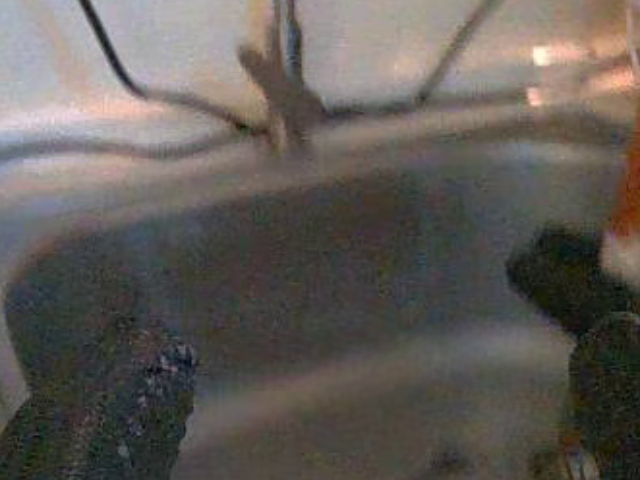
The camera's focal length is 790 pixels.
Question: What distance separates the spot at (x=389, y=337) from the camera? Reply in plain English.
Answer: Depth: 24.0 inches.

Question: Guess how far the spot at (x=258, y=395) is from the lens. Reply in plain English.
Answer: Looks like 21.9 inches.

Question: Which is at less depth: the spot at (x=408, y=57) or the spot at (x=279, y=130)? Reply in plain English.
Answer: That would be the spot at (x=279, y=130).

Question: So which is further, the spot at (x=118, y=382) or the spot at (x=273, y=409)? Reply in plain English.
Answer: That's the spot at (x=273, y=409).

